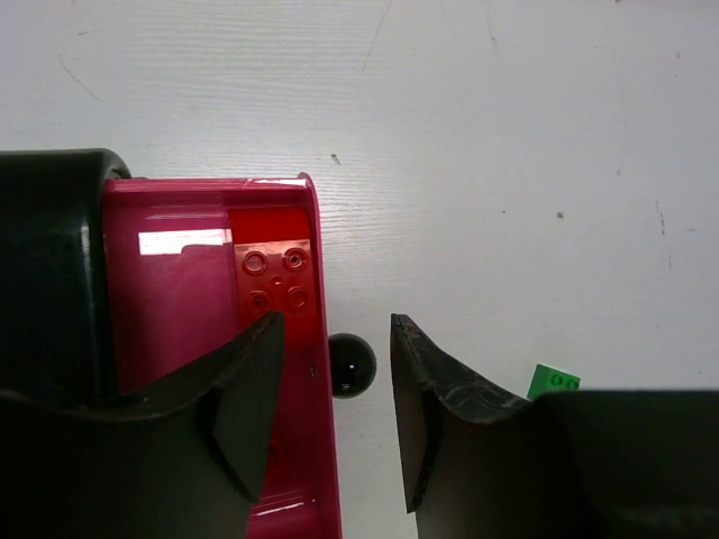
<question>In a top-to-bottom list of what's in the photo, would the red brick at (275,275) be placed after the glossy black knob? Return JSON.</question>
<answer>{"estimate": "no"}</answer>
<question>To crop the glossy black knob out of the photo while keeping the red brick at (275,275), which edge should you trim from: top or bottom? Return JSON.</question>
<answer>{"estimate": "bottom"}</answer>
